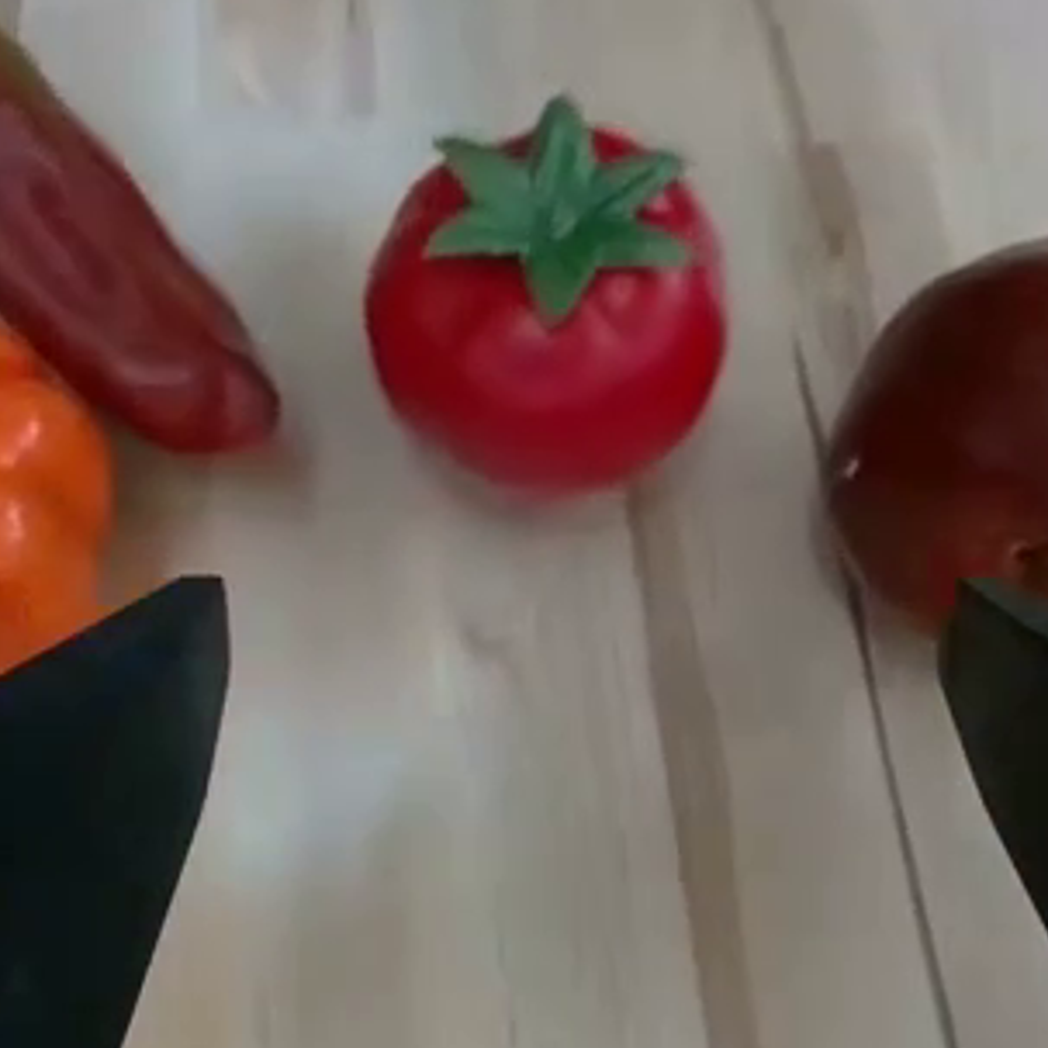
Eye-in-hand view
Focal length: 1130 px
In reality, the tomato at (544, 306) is 0.063 m wide.
